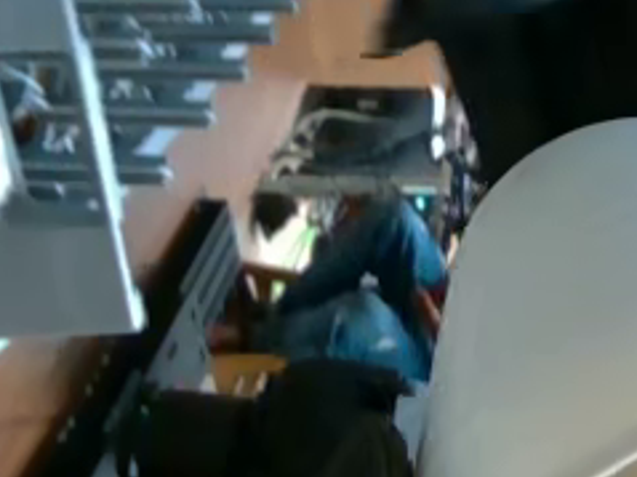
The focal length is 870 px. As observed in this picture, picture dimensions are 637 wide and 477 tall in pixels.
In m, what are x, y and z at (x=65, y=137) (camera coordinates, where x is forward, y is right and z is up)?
(0.291, -0.082, 0.034)

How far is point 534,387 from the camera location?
0.07 meters

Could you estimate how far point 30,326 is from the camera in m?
0.33

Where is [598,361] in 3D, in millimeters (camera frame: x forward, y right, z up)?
(63, 21, -9)

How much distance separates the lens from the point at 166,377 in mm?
546

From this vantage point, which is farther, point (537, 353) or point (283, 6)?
point (283, 6)

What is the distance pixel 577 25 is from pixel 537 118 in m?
0.02

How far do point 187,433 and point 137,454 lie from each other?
0.105 feet

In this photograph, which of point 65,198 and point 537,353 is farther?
point 65,198

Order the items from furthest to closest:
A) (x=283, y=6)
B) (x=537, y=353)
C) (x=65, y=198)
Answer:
1. (x=283, y=6)
2. (x=65, y=198)
3. (x=537, y=353)

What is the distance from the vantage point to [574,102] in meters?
0.19

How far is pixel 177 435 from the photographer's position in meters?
0.50

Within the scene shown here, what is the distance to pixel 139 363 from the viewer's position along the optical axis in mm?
523

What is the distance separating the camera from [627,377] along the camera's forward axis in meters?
0.06

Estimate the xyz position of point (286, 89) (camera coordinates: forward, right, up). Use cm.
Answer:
(86.4, -3.0, 15.0)

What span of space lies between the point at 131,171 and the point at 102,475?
195 mm

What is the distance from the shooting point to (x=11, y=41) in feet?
0.88

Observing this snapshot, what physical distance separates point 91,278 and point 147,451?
21.4cm

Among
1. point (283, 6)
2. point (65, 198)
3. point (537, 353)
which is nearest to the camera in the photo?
point (537, 353)

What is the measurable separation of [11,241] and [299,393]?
0.21m

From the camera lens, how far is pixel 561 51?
0.628 feet
